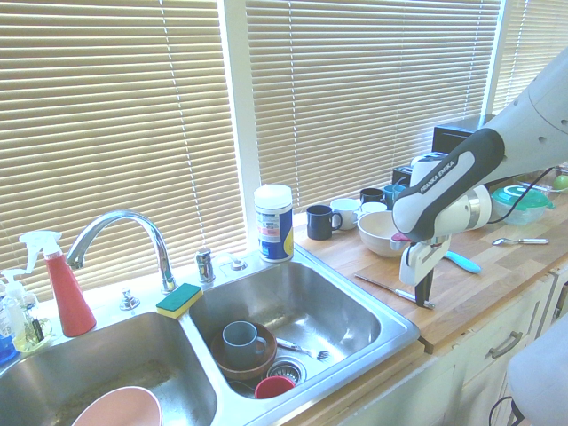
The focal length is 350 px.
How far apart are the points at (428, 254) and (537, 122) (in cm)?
38.6
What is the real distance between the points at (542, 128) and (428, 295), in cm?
49.6
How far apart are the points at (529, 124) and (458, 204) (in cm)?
19.6
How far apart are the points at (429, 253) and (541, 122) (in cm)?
39.4
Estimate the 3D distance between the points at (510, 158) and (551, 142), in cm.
4.6
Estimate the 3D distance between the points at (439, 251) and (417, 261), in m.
0.13
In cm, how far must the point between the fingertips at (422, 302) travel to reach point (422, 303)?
1.4
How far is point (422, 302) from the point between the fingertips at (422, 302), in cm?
1.6
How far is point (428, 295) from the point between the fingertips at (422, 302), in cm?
2.3
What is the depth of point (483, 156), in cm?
47.6
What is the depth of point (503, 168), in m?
0.47
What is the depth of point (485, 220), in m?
0.63
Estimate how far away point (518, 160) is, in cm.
45.9
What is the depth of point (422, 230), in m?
0.60
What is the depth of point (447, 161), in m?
0.53
